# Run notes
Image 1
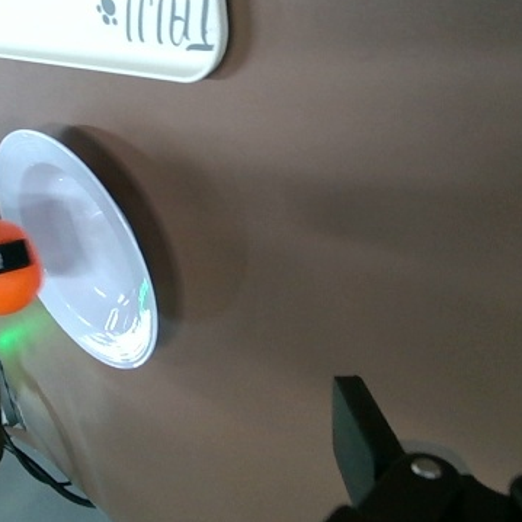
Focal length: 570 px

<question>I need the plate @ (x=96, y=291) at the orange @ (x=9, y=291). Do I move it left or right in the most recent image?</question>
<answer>Left</answer>
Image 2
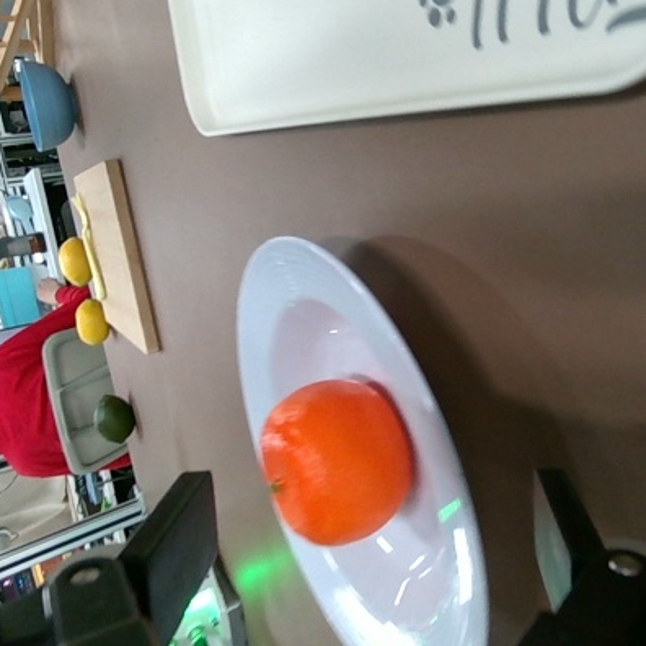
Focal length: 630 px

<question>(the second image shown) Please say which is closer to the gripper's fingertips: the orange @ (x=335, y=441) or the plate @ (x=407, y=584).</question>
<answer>The orange</answer>
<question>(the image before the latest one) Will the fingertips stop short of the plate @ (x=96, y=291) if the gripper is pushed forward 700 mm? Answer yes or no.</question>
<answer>No</answer>
